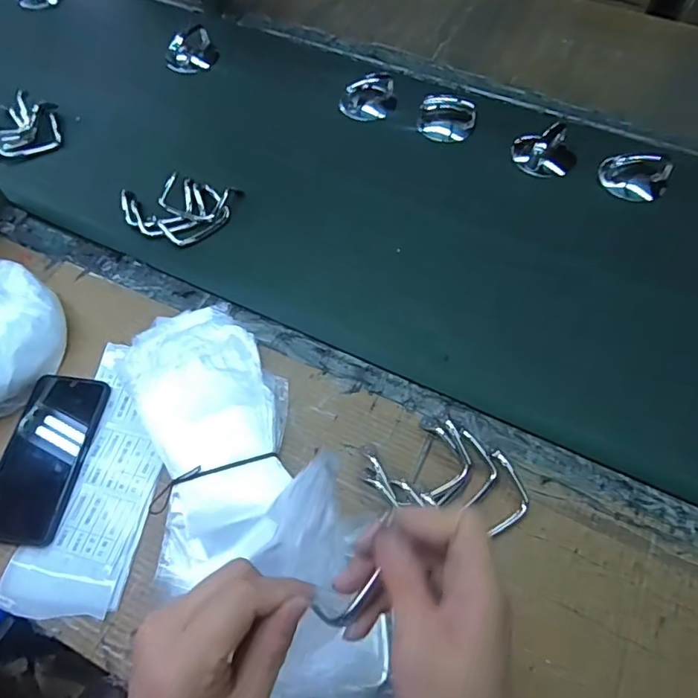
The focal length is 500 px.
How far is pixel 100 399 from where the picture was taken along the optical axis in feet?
1.728

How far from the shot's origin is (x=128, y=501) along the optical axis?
483 mm

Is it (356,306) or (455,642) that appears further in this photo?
(356,306)

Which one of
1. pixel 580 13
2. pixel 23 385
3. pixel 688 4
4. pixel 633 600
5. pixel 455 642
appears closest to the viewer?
pixel 455 642

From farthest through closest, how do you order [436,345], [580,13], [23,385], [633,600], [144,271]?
[580,13] > [436,345] > [144,271] > [23,385] > [633,600]

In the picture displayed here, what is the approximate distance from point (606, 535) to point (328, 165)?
57.7 cm

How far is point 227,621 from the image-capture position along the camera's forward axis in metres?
0.233

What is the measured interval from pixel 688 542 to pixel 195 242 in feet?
2.058

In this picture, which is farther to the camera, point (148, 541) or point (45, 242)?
point (45, 242)

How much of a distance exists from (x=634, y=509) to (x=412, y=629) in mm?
325

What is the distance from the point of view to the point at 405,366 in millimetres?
722

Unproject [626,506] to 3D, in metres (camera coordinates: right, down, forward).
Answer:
(0.263, 0.149, 0.477)

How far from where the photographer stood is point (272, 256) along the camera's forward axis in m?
0.703

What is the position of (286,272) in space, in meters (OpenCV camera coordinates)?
(-0.088, -0.107, 0.710)

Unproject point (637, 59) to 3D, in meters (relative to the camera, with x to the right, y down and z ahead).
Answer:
(0.476, -0.477, 0.832)

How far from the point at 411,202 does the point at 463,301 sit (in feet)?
0.535

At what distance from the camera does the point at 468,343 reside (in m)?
0.704

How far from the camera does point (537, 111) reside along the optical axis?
763 mm

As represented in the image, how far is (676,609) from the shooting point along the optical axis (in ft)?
1.407

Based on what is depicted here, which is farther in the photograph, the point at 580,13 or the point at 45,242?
the point at 580,13

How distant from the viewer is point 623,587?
17.36 inches

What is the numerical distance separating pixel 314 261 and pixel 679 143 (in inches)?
21.94

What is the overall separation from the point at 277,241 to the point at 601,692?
601 mm
